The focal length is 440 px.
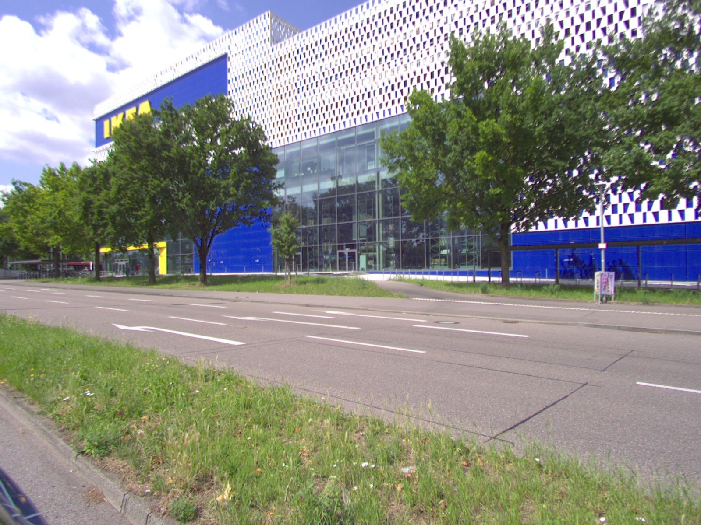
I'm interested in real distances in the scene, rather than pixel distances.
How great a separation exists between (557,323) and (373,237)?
45.1m

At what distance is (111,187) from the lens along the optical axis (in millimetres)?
36921

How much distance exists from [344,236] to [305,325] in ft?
168

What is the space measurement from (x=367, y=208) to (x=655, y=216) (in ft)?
108

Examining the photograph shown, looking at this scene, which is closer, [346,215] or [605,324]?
[605,324]

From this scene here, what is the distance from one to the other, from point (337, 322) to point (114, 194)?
31693 millimetres

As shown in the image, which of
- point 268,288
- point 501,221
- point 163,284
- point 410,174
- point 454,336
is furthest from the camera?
point 163,284

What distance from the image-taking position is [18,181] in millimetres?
52732

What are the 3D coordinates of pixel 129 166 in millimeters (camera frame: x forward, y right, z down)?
(33477, -17065, -7241)

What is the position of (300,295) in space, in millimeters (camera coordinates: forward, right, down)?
(24594, -2809, 1785)

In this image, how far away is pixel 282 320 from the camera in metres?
13.2

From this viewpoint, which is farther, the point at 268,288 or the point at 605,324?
the point at 268,288

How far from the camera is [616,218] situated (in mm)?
32028

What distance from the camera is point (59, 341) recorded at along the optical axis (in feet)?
22.6

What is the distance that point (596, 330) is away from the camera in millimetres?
11711

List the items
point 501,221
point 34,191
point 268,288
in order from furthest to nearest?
point 34,191 → point 268,288 → point 501,221

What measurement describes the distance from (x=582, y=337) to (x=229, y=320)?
30.1 feet

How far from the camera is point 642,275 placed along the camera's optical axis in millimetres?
31104

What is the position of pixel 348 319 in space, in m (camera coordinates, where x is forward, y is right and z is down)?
(13.77, -0.08, 1.74)

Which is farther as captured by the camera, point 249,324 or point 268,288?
point 268,288

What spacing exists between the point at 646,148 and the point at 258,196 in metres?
26.4

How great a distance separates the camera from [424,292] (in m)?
23.3

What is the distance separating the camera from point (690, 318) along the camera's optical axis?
42.1ft
